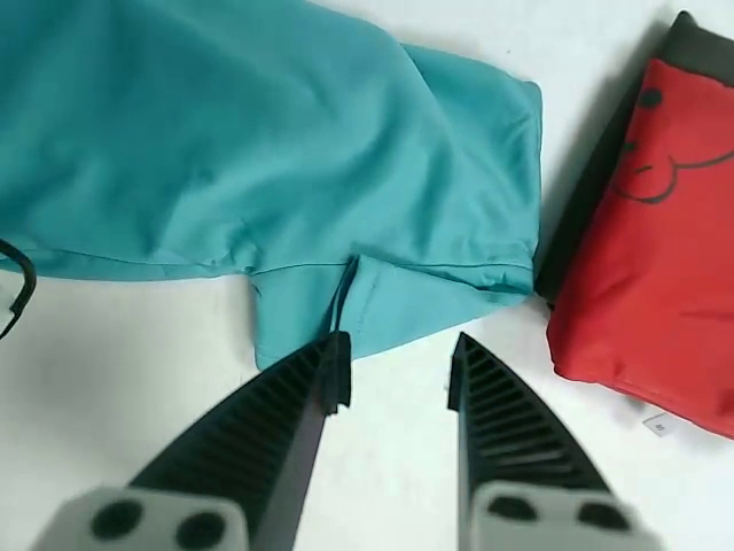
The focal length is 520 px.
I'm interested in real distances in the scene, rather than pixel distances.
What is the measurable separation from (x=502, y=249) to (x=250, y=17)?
15.2cm

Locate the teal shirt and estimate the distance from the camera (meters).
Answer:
(231,137), 0.225 meters

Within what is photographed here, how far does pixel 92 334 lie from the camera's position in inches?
10.02

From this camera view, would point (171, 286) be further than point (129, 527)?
Yes

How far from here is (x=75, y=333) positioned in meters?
0.254

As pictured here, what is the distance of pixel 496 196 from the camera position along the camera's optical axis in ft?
0.771

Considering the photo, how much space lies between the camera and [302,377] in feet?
0.379

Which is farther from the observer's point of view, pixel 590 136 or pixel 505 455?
pixel 590 136

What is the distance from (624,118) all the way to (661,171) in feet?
0.117

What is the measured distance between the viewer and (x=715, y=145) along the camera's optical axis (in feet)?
0.714

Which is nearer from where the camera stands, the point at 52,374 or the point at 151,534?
the point at 151,534

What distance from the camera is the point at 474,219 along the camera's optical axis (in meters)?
0.236

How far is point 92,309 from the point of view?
0.252 m

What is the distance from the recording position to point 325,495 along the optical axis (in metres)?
0.276

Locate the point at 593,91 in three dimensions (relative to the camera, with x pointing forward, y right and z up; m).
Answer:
(0.244, 0.101, 0.087)

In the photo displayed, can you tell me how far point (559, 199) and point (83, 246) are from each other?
0.746 ft

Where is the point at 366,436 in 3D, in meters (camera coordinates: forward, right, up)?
(0.271, -0.006, -0.084)

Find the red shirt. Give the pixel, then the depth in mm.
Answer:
(653,265), 218 mm

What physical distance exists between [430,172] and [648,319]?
112mm
